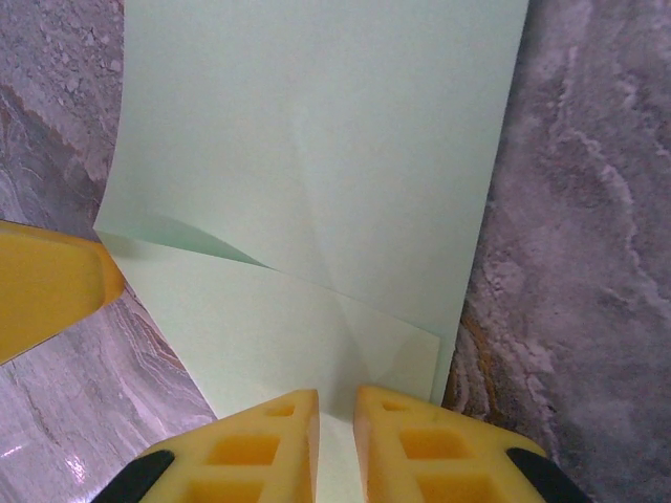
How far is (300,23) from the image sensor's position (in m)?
0.080

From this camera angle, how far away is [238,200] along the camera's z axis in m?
0.098

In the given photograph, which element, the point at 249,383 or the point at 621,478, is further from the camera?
the point at 249,383

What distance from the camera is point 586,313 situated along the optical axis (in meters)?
0.067

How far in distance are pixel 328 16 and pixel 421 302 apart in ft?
0.189

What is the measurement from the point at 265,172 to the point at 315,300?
0.031 m

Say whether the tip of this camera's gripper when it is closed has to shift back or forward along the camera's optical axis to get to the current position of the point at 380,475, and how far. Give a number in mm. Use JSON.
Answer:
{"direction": "back", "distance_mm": 31}

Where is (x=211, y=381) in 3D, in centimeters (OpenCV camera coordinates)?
(-3.7, 3.8, 11.9)

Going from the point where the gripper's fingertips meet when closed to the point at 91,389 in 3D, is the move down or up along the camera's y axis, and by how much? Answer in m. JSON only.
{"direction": "down", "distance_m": 0.019}

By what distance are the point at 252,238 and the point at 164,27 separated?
5.6cm

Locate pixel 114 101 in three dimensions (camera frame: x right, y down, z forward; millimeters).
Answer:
(-63, -43, 115)

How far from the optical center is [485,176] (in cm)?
6.9

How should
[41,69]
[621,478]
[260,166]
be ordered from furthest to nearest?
[41,69] → [260,166] → [621,478]

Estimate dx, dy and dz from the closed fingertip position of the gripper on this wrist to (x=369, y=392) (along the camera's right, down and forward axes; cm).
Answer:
(0.6, -0.6, -0.7)

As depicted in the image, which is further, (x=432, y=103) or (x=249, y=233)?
(x=249, y=233)

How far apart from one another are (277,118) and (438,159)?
36mm

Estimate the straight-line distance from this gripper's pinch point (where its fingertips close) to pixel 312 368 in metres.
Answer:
0.011

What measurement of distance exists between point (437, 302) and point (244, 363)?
2.24 inches

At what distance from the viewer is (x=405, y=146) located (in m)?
0.075

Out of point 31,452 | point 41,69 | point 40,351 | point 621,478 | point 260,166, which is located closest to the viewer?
point 621,478

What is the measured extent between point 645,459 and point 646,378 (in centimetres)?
1.4

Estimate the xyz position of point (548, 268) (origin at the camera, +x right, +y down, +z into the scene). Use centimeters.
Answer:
(3.5, 0.3, 6.8)

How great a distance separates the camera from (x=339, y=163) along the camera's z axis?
82mm

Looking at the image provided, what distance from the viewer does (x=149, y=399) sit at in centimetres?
14.0

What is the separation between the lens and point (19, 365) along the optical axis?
193 mm

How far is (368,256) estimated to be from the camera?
0.274 feet

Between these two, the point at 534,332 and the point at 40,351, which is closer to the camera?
the point at 534,332
